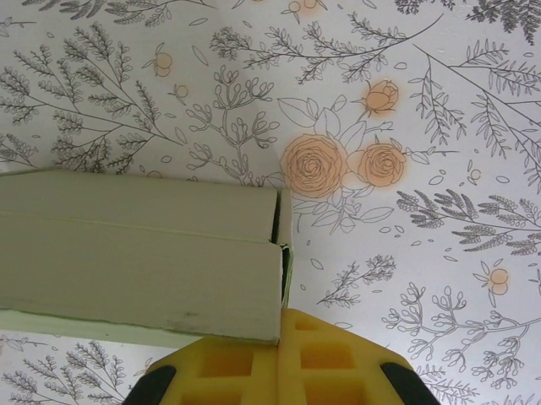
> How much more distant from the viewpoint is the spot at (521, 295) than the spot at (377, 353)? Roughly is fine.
Roughly 14 cm
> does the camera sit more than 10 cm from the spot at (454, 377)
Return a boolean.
True
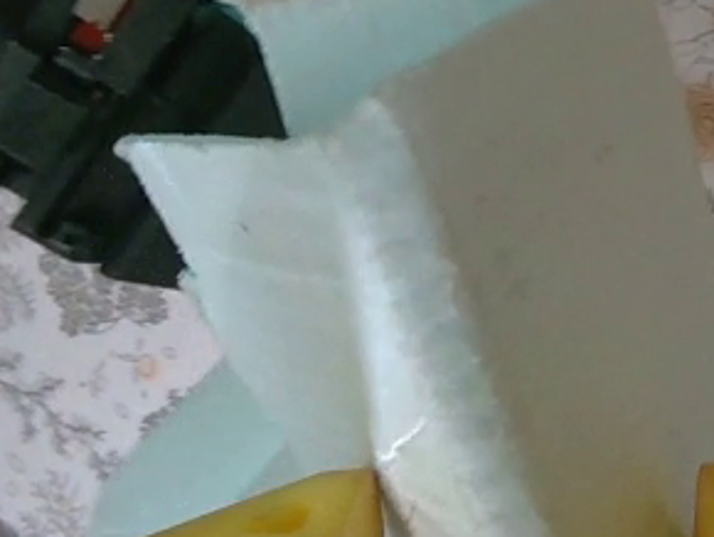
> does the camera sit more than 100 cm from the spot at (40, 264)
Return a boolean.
False
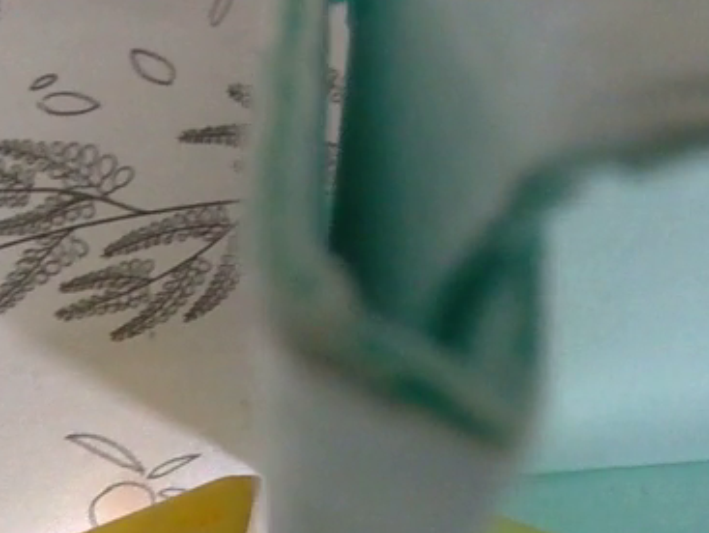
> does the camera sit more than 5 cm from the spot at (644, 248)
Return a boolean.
True
